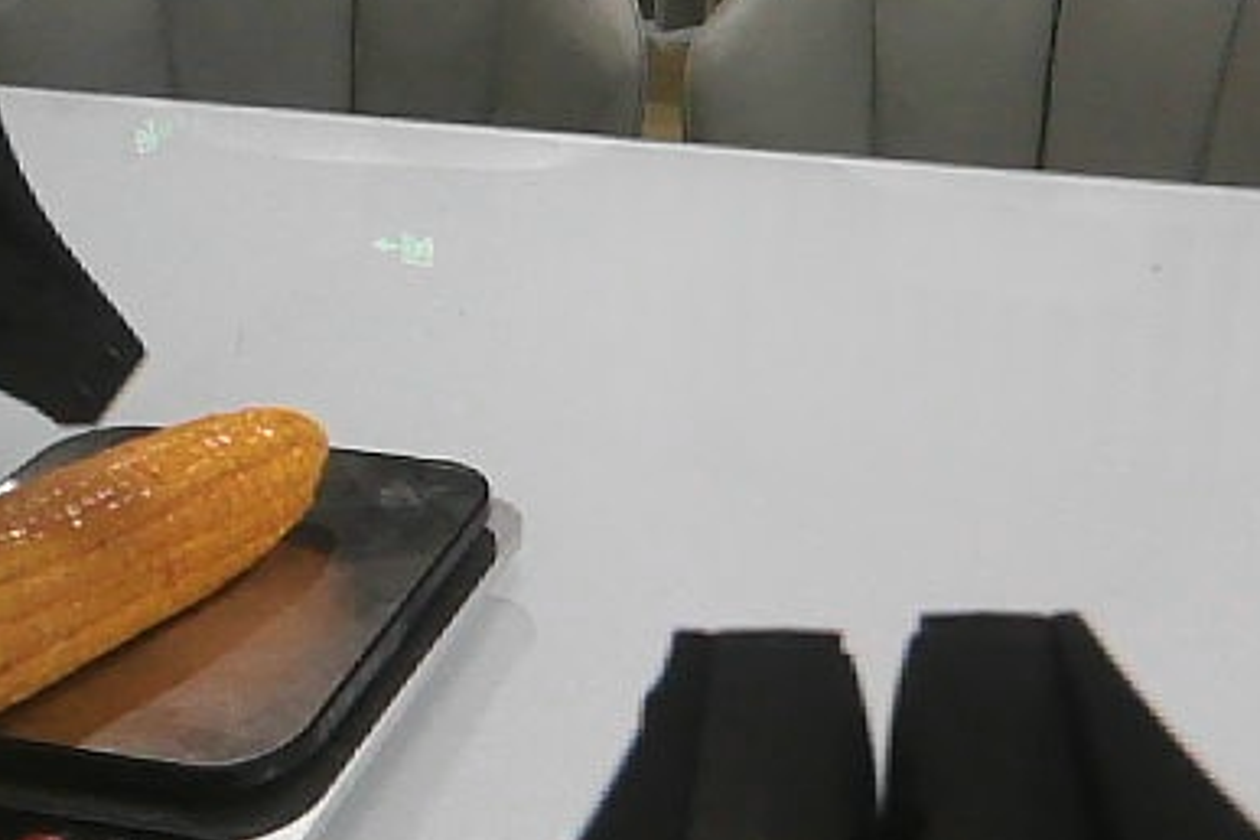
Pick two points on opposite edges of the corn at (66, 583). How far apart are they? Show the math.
True span ≈ 4.3 cm
Edge pixels: (16, 489), (103, 653)
Span in the image = sqrt((103 - 16)^2 + (653 - 489)^2) = 186 px
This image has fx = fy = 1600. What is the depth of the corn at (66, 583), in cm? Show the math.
Distance = focal length * true span / span in the image = 1600 * 4.3 / 186 = 37.0 cm
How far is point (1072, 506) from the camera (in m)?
0.54
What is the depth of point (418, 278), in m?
0.71
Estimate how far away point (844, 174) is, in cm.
86.3
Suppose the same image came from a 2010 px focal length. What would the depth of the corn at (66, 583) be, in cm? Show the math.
Distance = focal length * true span / span in the image = 2010 * 4.3 / 186 = 46.5 cm
